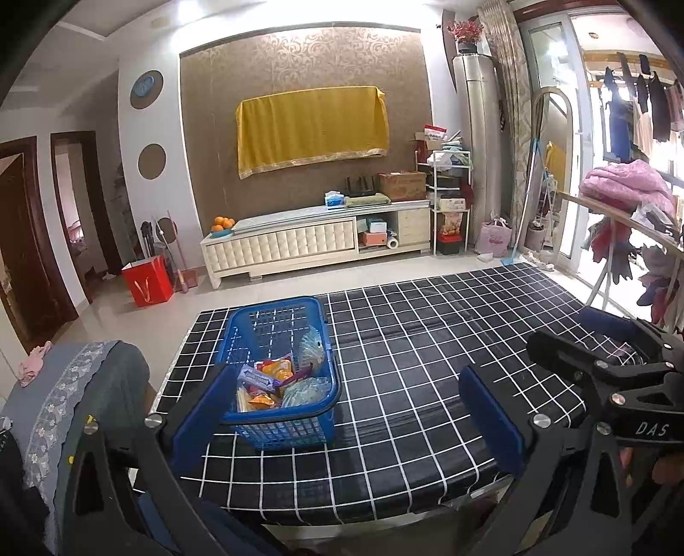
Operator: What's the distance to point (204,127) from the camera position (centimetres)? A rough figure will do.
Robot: It's 160 cm away.
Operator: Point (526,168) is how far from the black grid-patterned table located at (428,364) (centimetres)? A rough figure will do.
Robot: Looks like 211 cm.
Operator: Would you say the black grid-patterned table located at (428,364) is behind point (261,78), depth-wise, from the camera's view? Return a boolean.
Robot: False
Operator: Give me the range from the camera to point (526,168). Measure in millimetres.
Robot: Looks like 1638 mm.
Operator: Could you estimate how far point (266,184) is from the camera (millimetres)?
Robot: The depth is 1924 mm.
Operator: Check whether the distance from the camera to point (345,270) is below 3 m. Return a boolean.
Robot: True
